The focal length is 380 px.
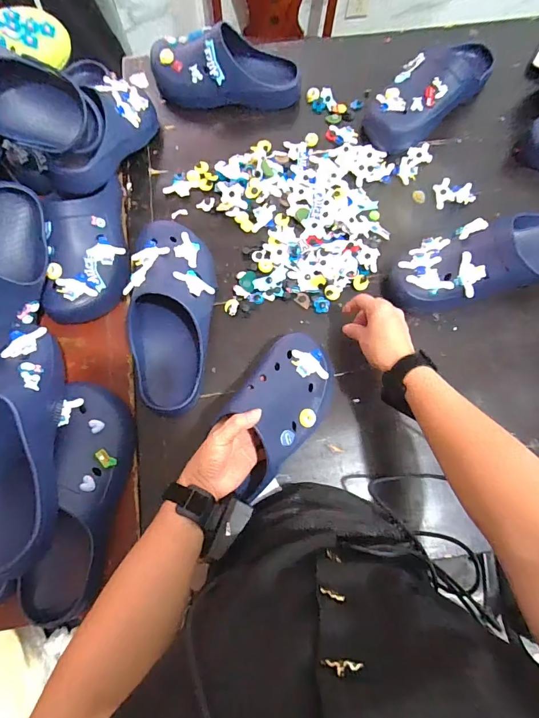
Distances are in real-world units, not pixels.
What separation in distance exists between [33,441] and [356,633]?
37.7 centimetres

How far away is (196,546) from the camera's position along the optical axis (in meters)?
0.42

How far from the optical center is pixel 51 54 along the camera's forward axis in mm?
606

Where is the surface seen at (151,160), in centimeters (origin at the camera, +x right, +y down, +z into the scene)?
(-21.8, -36.5, 70.0)

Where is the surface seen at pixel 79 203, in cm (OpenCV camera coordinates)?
(-30.7, -25.1, 61.3)

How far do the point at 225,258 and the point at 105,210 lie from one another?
8.21 inches

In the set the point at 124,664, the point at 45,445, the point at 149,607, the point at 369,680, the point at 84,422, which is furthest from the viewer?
the point at 84,422

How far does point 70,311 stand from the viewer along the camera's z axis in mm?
579

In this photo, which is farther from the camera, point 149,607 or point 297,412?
point 297,412

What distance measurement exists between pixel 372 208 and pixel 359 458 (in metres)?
0.43

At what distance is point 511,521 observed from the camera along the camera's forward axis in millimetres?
321

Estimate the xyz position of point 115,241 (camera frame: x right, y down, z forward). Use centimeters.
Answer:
(-24.8, -18.9, 61.1)

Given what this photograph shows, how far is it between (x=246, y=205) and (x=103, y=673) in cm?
63.0

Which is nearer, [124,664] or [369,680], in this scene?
[369,680]

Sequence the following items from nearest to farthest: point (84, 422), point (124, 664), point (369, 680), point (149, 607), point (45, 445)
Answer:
1. point (369, 680)
2. point (124, 664)
3. point (149, 607)
4. point (45, 445)
5. point (84, 422)

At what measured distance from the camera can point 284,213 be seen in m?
0.66

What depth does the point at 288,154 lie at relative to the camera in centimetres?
68.8

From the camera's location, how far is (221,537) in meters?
0.43

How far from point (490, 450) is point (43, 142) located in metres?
0.70

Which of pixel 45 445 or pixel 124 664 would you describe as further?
pixel 45 445

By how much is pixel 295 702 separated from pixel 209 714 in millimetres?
46

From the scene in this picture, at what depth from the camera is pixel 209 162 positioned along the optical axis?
2.239ft

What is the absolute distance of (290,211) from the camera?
65.9 cm
